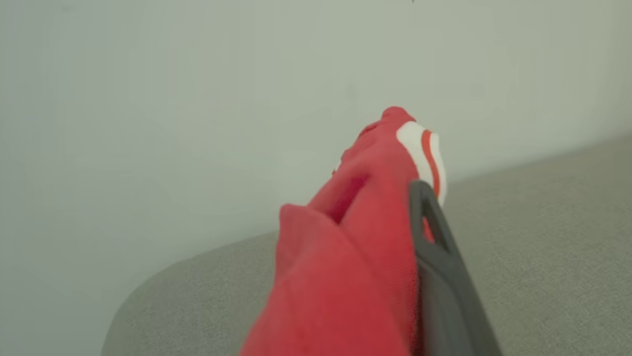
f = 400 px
Measured from the camera, the spot at (593, 252) is 303mm away.
For the spot at (438, 25) versus the spot at (562, 262), closer to the camera is the spot at (562, 262).
The camera is separated from the spot at (203, 339) by 282mm.
